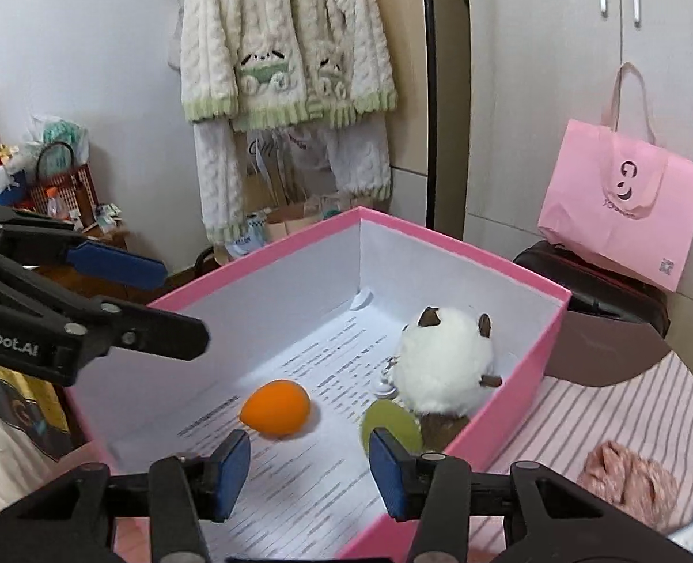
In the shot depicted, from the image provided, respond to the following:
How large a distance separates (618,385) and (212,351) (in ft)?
1.272

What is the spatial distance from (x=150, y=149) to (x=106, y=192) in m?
0.223

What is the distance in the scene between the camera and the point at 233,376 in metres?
0.344

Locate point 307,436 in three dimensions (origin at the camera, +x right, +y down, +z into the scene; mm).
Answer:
(-28, 114, 304)

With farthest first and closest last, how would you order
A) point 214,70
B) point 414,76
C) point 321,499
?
point 414,76 > point 214,70 > point 321,499

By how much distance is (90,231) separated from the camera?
1.089m

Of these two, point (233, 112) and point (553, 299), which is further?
point (233, 112)

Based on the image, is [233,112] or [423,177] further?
[423,177]

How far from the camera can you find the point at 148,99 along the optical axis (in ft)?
4.325

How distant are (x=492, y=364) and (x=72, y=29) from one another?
1.523 m

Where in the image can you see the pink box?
(521, 396)

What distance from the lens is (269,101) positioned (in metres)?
0.946

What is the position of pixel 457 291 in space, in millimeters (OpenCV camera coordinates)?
(91, 7, 346)

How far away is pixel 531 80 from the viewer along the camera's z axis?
2.688 ft

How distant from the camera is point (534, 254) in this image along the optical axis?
0.846 m

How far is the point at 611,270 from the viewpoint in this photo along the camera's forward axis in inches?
29.91

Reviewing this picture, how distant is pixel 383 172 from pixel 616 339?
3.205 feet

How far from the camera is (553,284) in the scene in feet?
0.921
